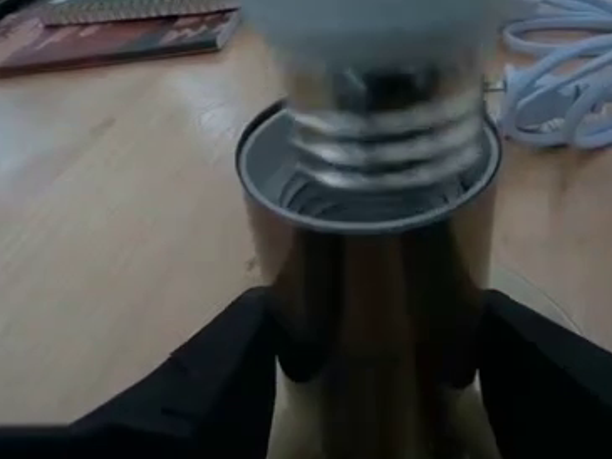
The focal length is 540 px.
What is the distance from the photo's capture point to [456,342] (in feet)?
0.307

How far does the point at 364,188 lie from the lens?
0.253 feet

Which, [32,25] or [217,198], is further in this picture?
[32,25]

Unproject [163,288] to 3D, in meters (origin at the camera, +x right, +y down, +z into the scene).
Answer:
(-0.048, 0.020, 0.184)

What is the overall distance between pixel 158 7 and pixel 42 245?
0.240 m

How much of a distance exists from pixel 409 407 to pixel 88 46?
35.2 centimetres

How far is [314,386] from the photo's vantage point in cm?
9.8

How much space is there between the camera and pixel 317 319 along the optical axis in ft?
0.282

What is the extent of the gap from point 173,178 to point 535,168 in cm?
14.7

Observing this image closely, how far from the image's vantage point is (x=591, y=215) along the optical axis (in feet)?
0.582

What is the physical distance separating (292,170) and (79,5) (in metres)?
0.413

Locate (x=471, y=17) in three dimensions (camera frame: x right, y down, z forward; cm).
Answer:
(2.0, -2.5, 6.3)

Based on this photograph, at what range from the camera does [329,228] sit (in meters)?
0.075

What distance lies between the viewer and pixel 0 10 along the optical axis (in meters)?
0.451

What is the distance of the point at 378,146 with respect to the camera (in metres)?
0.074

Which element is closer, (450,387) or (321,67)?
(321,67)

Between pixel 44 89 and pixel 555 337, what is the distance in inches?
13.33

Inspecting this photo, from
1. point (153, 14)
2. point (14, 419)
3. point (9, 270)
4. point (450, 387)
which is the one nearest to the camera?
point (450, 387)

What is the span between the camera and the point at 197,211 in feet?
0.701

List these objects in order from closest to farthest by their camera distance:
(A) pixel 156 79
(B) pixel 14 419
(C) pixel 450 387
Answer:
1. (C) pixel 450 387
2. (B) pixel 14 419
3. (A) pixel 156 79

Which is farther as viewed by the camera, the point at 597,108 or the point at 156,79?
the point at 156,79

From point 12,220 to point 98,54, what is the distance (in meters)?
0.161

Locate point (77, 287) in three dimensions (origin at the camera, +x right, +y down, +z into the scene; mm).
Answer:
(-79, 20, 192)
